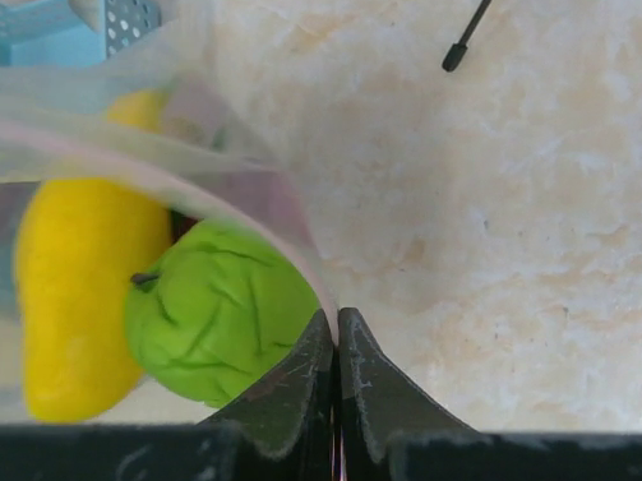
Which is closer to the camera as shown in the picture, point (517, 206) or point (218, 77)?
point (517, 206)

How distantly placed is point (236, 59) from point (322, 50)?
0.271 ft

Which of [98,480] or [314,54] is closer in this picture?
[98,480]

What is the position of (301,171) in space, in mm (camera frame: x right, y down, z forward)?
(-15, -58, 468)

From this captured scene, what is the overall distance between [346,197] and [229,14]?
207 millimetres

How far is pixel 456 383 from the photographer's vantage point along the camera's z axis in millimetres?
408

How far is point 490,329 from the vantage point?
402 millimetres

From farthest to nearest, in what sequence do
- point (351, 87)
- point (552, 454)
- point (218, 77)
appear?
point (218, 77) > point (351, 87) > point (552, 454)

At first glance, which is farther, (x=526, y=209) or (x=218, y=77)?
(x=218, y=77)

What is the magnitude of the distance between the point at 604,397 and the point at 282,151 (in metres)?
0.313

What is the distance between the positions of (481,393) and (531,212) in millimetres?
139

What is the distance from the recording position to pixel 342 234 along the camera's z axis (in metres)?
0.451

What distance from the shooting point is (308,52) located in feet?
1.553

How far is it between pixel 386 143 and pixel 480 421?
22.5 centimetres

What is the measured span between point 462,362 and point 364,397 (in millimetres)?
343

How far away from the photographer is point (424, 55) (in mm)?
435

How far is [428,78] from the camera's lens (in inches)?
17.02

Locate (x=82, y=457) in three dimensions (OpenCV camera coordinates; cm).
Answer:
(-1.4, 1.3, 3.3)

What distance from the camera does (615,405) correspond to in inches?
14.44

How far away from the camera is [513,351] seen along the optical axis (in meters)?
0.395

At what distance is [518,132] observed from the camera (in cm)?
40.3

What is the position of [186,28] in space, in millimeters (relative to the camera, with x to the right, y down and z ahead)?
(-125, -199, 523)

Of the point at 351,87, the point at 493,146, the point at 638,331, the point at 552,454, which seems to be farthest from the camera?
the point at 351,87
